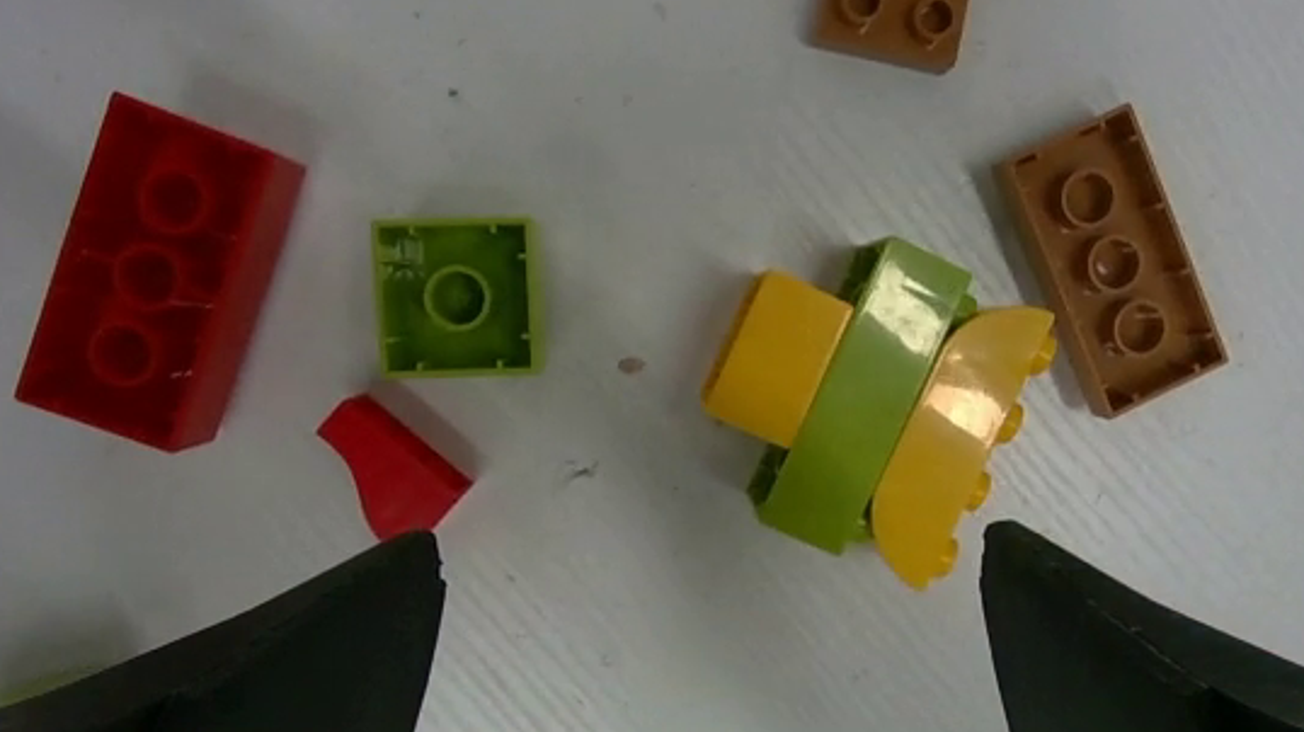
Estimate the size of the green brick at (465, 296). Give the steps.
Physical size ≈ 3.2 cm
Edge pixels: (380, 300), (537, 294)
Apparent size = sqrt((537 - 380)^2 + (300 - 294)^2) = 157 px
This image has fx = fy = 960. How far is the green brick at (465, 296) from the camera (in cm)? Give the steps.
Depth = focal length * physical size / apparent size = 960 * 3.2 / 157 = 19.6 cm
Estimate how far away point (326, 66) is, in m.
0.205
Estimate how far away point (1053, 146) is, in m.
0.213
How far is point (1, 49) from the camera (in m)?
0.198
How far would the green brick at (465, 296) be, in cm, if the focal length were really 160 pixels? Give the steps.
Depth = focal length * physical size / apparent size = 160 * 3.2 / 157 = 3.3 cm
